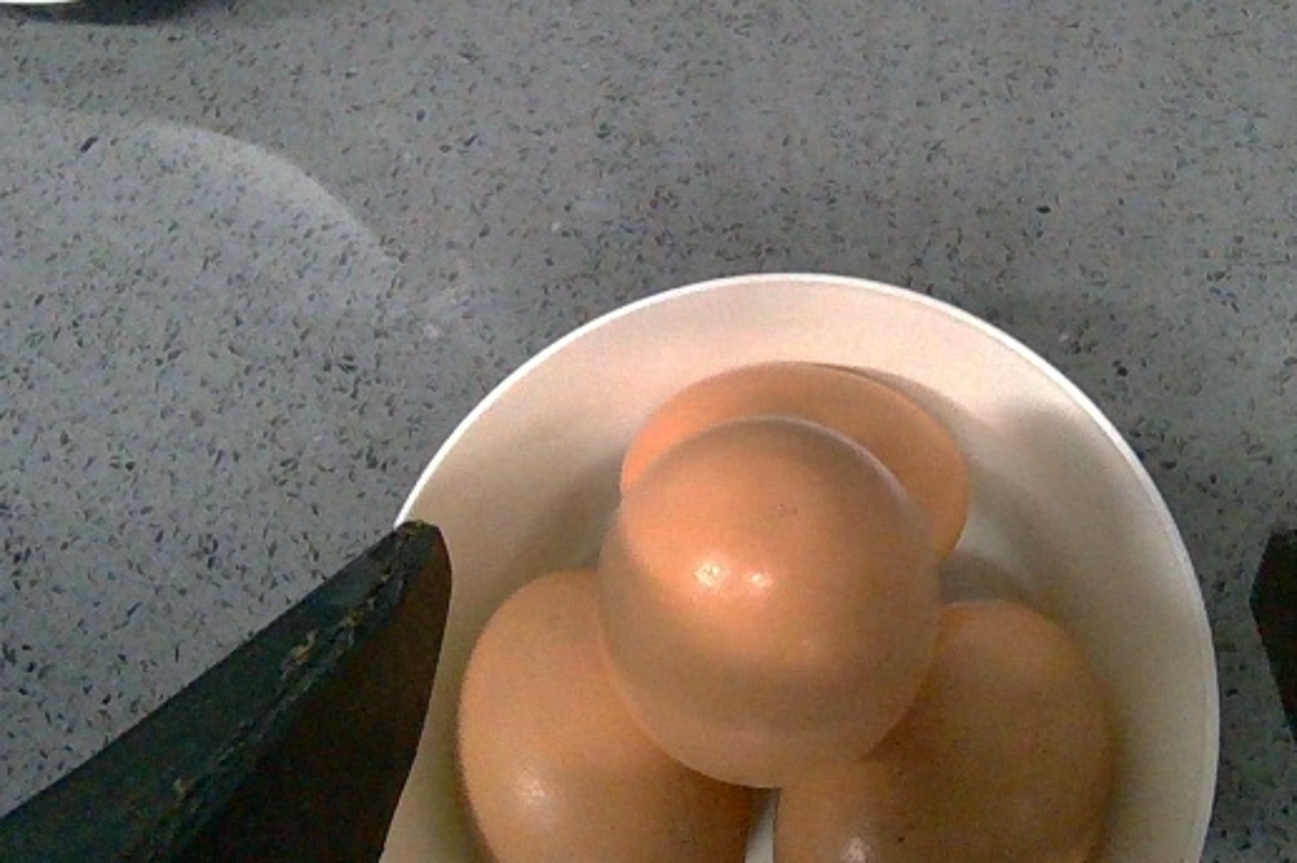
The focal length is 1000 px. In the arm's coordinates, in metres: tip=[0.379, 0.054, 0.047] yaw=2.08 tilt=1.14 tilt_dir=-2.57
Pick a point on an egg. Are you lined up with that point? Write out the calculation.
Egg: at (595, 831)
Going straight down, the gripper lands at: (834, 582)
Error right in the image ≈ -0.034 m
Error up in the image ≈ -0.019 m
Image right, in the arm's axes = (cos(yaw), sin(yaw)) = (cos(2.08), sin(2.08)) = (-0.487, 0.873)
Image up, in the arm's axes = (-sin(yaw), cos(yaw)) = (-0.873, -0.487)
Move = error right × image right + error up × image up = -0.034 × (-0.487, 0.873) + (-0.019) × (-0.873, -0.487) = (0.033, -0.020) m
Goal = tip + move = (0.379, 0.054) + (0.033, -0.020) = (0.412, 0.034) m
Length of the move = √(0.033² + (-0.020)²) = 0.039 m
Lined up (within 0.02 m)? 0.039 ≥ 0.02, so no
